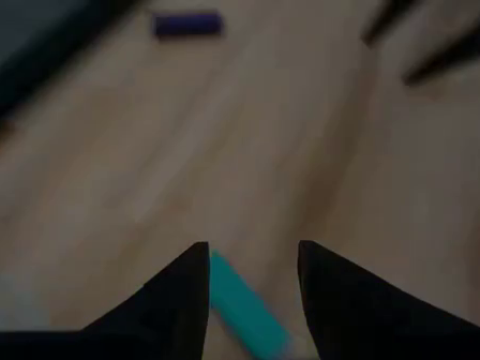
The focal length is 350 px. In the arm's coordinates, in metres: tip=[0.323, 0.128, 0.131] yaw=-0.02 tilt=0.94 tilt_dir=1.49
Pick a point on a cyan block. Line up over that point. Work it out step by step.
Cyan block: pixel (242, 311)
Where the gripper would land: (223, 342)
Offset right in the image ≈ 0.011 m
Offset up in the image ≈ 0.014 m
Image right, in the arm's axes = (cos(yaw), sin(yaw)) = (cos(-0.02), sin(-0.02)) = (1.000, -0.020)
Image up, in the arm's axes = (-sin(yaw), cos(yaw)) = (0.020, 1.000)
Move = offset right × image right + offset up × image up = 0.011 × (1.000, -0.020) + 0.014 × (0.020, 1.000) = (0.011, 0.014) m
Goal = tip + move = (0.323, 0.128) + (0.011, 0.014) = (0.334, 0.142) m
Distance to move = √(0.011² + 0.014²) = 0.018 m
Lined up already (within 0.02 m)? 0.018 < 0.02, so yes
